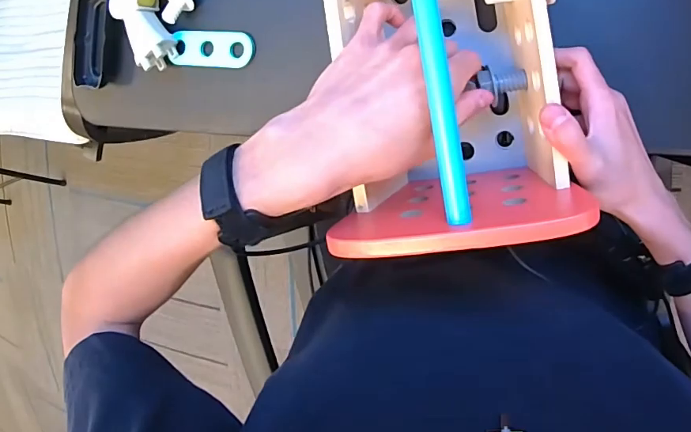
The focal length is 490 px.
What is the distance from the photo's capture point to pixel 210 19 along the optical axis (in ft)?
1.47

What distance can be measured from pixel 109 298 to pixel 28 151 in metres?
1.59

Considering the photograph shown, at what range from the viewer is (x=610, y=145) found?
1.013 ft

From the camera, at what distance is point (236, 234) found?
0.30m

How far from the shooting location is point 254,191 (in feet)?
0.95

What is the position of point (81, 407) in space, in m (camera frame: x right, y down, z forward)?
(-0.179, 0.136, 0.275)

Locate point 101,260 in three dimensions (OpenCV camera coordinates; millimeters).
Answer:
(-178, 40, 323)

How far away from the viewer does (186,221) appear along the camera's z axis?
30.2 centimetres

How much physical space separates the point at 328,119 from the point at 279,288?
109.5 centimetres

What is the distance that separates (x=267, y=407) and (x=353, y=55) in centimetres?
26.1

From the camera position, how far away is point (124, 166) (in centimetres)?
140.0

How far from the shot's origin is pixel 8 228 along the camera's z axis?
1.64 m

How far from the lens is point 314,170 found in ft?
0.92

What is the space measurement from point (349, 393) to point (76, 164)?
1470mm

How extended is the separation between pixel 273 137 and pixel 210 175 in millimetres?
47

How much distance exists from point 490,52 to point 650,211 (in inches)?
7.24

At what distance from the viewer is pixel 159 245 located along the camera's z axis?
1.006ft

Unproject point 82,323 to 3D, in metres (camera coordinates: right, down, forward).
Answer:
(-0.199, 0.089, 0.324)
